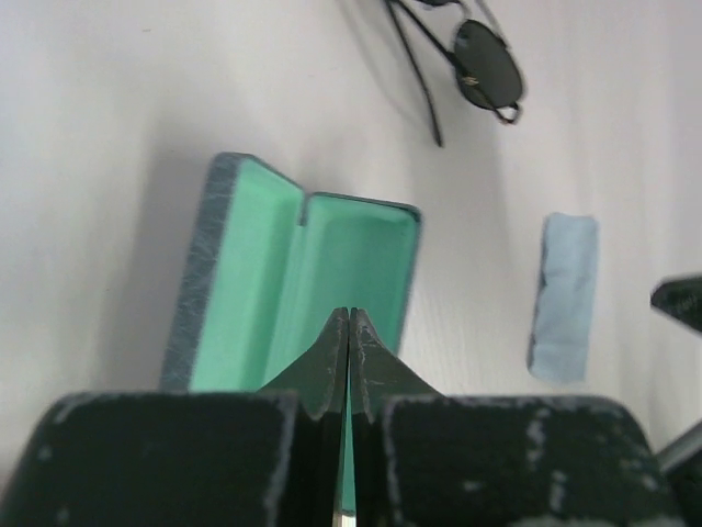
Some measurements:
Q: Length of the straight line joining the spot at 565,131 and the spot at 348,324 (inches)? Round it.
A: around 12 inches
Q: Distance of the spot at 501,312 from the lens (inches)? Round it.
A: around 13 inches
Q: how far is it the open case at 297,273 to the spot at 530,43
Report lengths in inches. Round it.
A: around 10 inches
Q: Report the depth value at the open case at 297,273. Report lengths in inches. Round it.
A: around 9 inches
